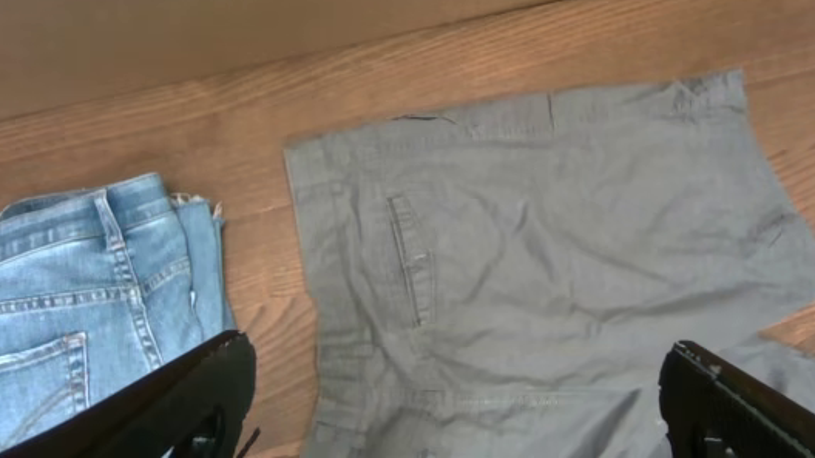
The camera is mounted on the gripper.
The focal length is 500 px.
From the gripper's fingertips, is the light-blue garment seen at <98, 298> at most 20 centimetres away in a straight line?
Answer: No.
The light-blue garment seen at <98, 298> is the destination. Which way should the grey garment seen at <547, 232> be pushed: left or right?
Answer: left
